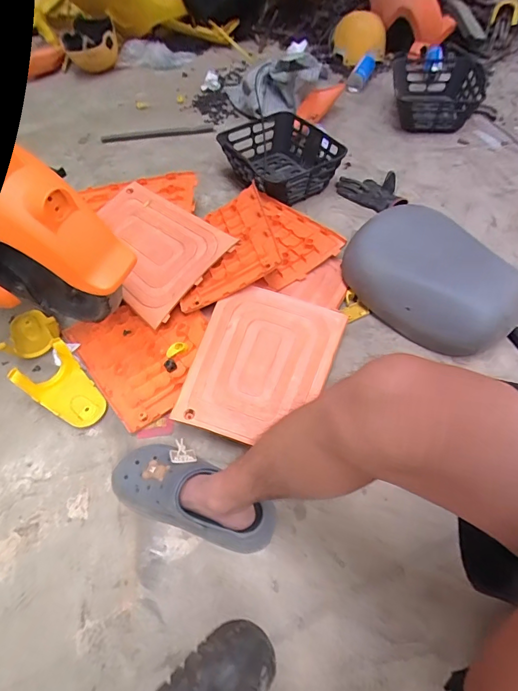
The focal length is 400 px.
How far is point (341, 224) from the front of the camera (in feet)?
3.641

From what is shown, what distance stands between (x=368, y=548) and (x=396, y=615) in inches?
3.48

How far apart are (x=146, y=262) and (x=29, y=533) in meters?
0.554

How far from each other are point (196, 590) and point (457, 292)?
0.700 m

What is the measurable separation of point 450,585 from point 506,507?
0.369 meters

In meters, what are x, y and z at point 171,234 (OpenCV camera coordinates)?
(-0.195, -0.248, 0.885)

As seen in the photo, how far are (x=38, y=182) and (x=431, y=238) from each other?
2.355 feet

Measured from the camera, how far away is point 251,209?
0.920 m

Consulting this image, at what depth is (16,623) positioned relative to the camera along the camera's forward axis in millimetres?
572

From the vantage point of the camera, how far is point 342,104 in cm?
140.7

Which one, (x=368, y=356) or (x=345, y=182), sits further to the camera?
(x=345, y=182)

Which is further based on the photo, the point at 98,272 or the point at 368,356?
the point at 368,356

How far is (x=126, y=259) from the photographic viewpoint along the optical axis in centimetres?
69.0

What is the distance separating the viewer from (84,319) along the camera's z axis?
0.882 m

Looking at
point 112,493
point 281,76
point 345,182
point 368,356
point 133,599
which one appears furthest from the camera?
point 281,76

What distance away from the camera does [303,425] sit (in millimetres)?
384

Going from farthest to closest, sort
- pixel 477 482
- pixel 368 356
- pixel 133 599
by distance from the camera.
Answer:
pixel 368 356 > pixel 133 599 > pixel 477 482

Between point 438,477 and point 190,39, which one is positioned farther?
point 190,39

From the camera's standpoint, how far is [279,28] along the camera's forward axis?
157.6 cm

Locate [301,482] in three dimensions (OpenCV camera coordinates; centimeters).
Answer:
(4.6, 14.7, 42.4)

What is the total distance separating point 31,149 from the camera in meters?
1.347

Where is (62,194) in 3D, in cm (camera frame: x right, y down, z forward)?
(-29.1, -22.3, 58.5)

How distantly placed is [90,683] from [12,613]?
0.513ft
